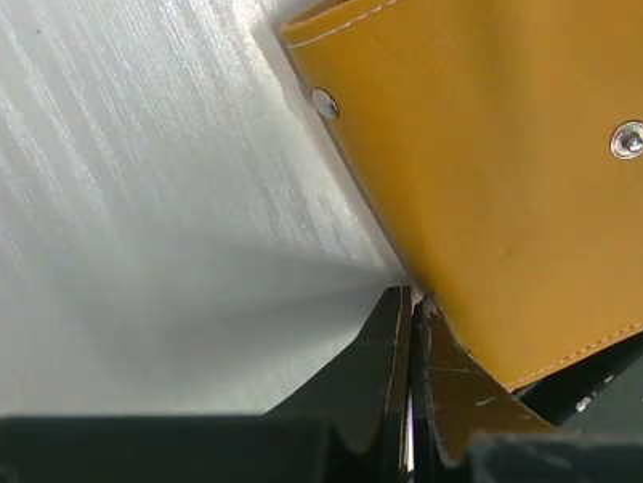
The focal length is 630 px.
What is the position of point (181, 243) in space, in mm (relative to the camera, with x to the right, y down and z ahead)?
(-26, 0, 125)

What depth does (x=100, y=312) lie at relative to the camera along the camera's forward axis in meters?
0.122

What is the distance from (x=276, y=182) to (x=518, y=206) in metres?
0.051

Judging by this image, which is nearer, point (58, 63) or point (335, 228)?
point (58, 63)

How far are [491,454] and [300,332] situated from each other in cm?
11.1

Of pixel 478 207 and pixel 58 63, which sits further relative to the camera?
pixel 478 207

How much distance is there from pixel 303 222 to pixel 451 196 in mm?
32

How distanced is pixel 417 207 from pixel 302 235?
0.025 m

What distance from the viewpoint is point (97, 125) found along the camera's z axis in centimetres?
11.3

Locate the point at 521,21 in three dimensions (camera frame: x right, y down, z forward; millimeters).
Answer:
(37, -41, 111)

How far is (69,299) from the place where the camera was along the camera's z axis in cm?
11.9

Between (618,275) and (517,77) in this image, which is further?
(618,275)

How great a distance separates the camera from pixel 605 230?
0.437 ft

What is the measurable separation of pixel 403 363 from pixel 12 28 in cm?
8.1

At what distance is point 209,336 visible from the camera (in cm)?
13.3

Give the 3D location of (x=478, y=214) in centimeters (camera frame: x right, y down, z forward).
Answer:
(3.3, -0.6, 13.0)

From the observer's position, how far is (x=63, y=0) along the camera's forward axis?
10.5cm

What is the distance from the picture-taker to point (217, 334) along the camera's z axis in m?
0.133

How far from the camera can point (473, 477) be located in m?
0.032

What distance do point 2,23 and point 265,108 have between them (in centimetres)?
4.5

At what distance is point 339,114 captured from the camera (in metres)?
0.122
